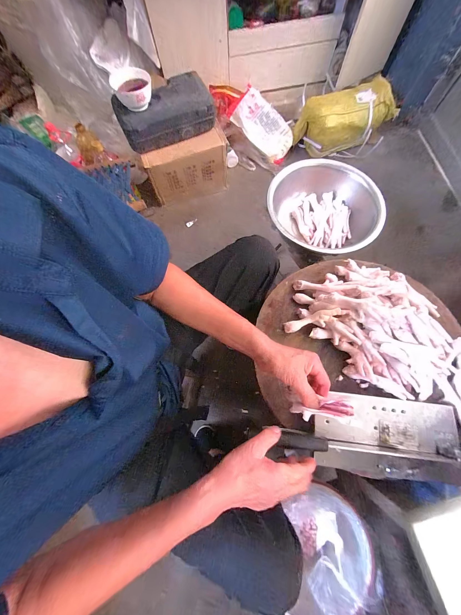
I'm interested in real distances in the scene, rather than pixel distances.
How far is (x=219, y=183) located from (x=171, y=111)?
1.013 feet

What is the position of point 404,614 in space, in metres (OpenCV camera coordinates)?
(0.452, 0.797, 0.576)

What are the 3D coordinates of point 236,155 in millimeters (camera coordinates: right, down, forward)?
(28, -717, 1047)

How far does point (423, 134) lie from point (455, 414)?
1380 mm

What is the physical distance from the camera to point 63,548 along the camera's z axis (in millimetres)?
257

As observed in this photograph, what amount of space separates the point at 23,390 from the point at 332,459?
47.1 cm

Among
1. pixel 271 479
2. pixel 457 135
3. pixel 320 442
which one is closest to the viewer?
pixel 271 479

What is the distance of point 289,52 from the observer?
0.934 m

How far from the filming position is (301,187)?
696 millimetres

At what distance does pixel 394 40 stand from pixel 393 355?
5.497 feet

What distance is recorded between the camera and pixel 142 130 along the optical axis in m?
0.783

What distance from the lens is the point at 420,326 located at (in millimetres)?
447

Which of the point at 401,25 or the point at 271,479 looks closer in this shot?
the point at 271,479

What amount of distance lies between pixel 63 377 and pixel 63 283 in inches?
3.09

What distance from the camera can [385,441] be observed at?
1.318 ft

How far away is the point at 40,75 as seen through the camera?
2.869 feet

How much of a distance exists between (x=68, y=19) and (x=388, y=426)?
144.6 centimetres

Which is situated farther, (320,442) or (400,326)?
(400,326)

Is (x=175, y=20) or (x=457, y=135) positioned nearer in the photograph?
(x=175, y=20)

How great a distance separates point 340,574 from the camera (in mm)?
458

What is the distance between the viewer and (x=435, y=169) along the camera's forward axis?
1.082 m

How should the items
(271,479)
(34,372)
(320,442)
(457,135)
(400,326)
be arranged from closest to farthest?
(34,372), (271,479), (320,442), (400,326), (457,135)

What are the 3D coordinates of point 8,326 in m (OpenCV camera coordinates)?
(-0.142, 0.012, 0.142)
